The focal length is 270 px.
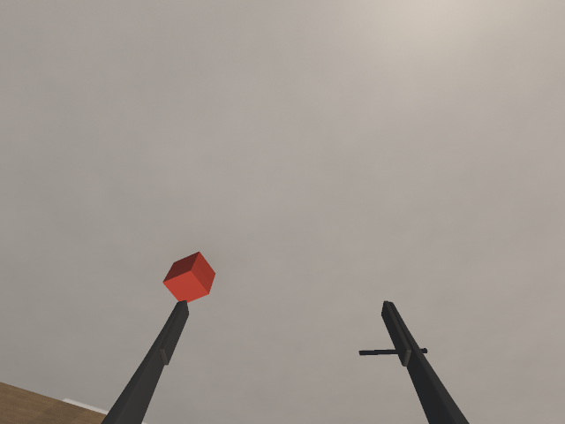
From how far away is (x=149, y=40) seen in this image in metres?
0.161

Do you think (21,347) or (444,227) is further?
(21,347)

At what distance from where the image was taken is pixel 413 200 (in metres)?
0.209

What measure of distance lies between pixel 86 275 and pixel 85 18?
0.620ft

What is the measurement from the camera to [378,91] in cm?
17.5

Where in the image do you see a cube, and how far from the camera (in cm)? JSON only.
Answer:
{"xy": [190, 278], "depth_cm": 20.6}

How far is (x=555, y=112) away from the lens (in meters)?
0.183

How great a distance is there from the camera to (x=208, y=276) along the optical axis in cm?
22.3

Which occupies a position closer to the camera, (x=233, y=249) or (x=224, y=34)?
(x=224, y=34)

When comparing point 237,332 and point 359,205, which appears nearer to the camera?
point 359,205

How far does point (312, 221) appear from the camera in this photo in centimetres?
21.5

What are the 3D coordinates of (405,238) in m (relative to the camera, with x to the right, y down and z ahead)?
(0.100, 0.021, 0.223)

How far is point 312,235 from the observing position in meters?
0.221

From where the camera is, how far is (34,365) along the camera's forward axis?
283 millimetres

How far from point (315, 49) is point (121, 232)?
193 mm

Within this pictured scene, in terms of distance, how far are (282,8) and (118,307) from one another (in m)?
0.269

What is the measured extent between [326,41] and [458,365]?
33.7 centimetres

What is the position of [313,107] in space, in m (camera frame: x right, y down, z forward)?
(0.020, -0.068, 0.179)
